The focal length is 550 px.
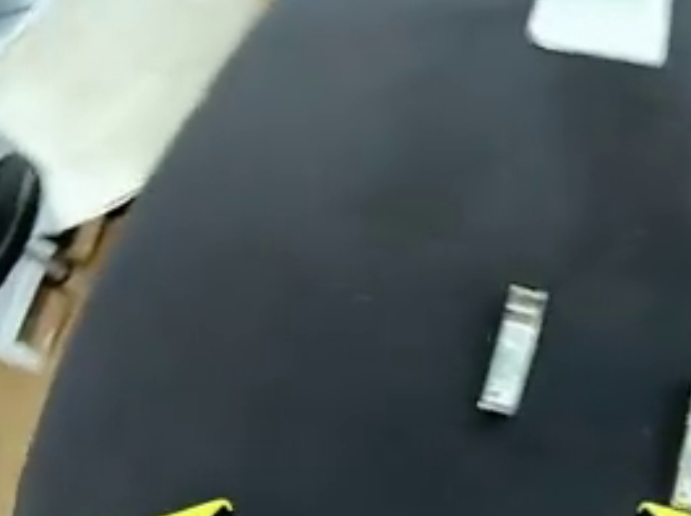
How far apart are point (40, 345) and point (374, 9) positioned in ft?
4.769

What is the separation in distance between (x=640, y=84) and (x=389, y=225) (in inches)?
6.45

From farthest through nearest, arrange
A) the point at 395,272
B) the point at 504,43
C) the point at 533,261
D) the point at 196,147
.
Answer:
1. the point at 196,147
2. the point at 504,43
3. the point at 395,272
4. the point at 533,261

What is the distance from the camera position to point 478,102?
0.971ft

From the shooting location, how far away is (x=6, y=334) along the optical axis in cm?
136.6

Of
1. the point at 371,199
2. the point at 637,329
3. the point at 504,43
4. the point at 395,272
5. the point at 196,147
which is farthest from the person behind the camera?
the point at 196,147

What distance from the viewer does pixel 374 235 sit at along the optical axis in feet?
0.910

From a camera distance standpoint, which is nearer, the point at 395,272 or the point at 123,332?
the point at 395,272

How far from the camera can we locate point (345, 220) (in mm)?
288

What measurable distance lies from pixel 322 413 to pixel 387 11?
10.78 inches

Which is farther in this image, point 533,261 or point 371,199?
point 371,199

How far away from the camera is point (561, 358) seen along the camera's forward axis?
0.217 m

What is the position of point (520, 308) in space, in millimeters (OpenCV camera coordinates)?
(76, 22, 230)

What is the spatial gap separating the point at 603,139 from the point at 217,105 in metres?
0.255

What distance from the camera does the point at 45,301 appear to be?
4.855 feet

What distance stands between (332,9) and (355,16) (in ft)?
0.084

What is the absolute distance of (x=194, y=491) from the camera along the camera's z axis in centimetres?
24.7

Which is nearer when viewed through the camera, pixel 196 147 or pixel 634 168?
pixel 634 168

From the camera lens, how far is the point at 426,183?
28.2 cm

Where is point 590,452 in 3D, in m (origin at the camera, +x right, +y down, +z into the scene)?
(0.097, 0.078, 0.195)

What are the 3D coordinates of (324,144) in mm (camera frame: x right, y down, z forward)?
(-13, -67, 319)

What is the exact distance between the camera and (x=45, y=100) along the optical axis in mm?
1046

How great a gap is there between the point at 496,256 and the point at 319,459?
12.4cm
